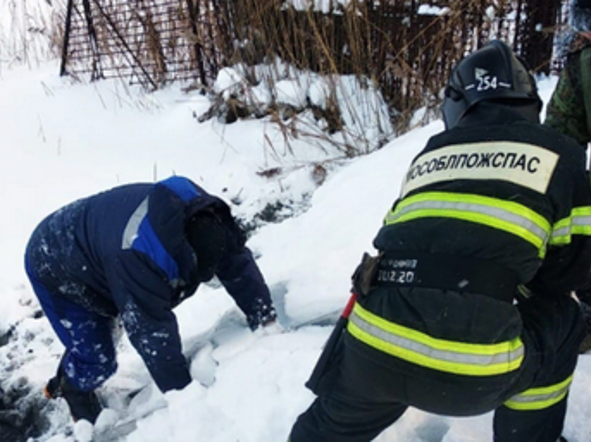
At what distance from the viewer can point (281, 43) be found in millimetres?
5180

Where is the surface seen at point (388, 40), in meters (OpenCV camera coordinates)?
(0.65, -1.28, 4.72)

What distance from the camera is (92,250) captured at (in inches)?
86.7

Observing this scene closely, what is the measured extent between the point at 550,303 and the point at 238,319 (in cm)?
145

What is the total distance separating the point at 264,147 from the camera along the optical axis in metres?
4.74

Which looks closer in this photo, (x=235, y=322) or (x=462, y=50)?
(x=235, y=322)

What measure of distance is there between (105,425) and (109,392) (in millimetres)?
215

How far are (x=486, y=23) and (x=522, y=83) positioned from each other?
3.40 metres

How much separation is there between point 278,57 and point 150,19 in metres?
1.38

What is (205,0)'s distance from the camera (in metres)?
5.34

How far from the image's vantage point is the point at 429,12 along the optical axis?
4.65 meters

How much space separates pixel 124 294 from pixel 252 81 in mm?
3476

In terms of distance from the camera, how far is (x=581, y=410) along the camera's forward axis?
1932 millimetres

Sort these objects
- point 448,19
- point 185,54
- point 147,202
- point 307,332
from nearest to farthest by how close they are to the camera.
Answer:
point 147,202 → point 307,332 → point 448,19 → point 185,54

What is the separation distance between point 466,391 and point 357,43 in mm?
3677

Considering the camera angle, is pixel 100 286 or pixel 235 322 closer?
pixel 100 286

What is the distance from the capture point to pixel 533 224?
1.45 m

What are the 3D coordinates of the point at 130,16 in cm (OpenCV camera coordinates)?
(-158, -196, 619)

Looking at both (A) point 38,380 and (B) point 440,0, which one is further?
(B) point 440,0

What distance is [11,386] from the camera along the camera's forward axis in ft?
9.11

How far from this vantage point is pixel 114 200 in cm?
220

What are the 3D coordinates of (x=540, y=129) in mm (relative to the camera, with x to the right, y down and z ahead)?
(547, -206, 1532)

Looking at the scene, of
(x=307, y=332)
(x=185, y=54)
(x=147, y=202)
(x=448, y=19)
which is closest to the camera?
(x=147, y=202)
